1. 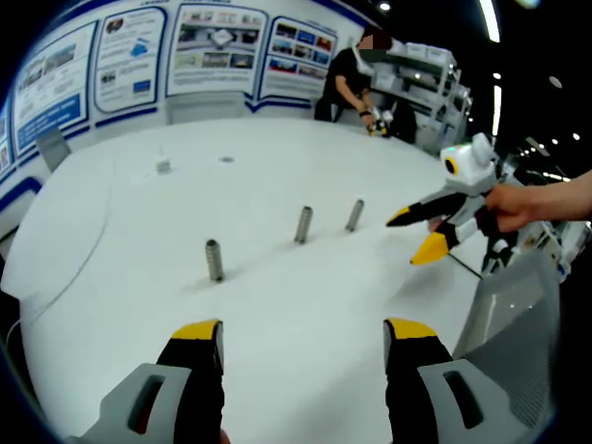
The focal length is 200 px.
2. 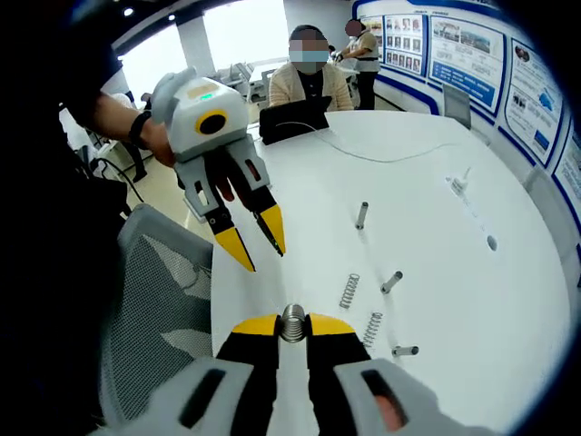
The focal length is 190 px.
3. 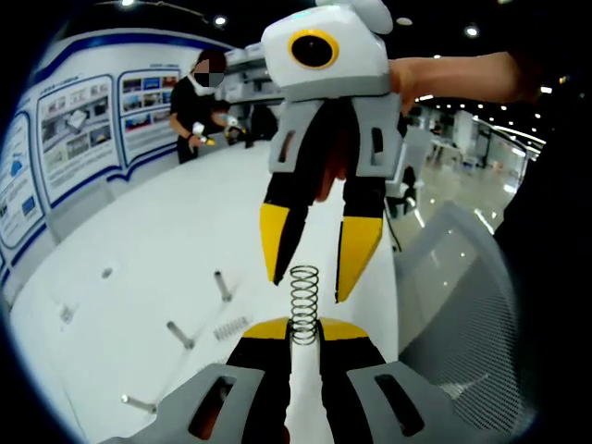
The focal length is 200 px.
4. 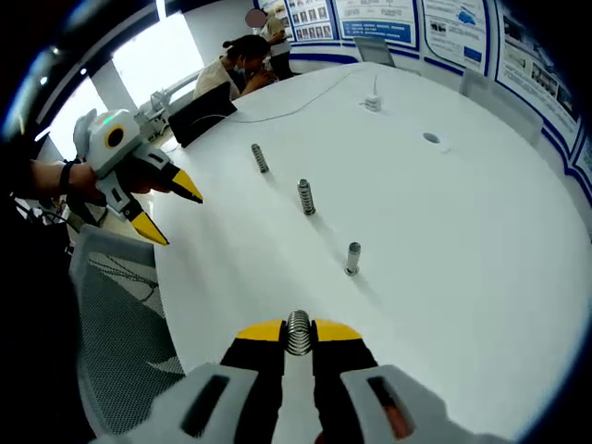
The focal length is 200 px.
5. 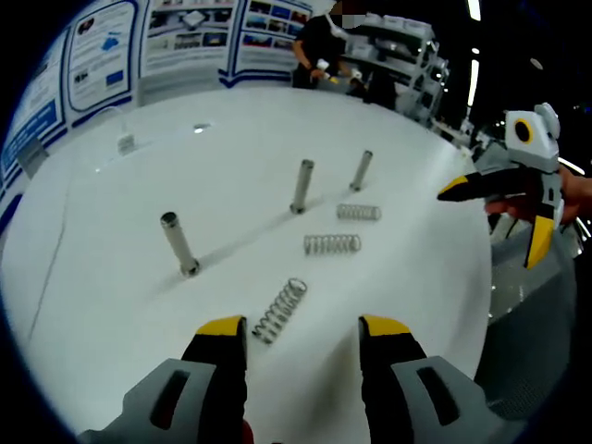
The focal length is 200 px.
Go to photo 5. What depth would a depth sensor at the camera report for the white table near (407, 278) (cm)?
I'd say 17.0 centimetres.
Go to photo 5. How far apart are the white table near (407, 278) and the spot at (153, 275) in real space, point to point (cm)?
My estimate is 23.5 centimetres.
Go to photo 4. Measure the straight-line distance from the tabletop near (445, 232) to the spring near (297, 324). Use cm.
Roughly 23.4 centimetres in a straight line.
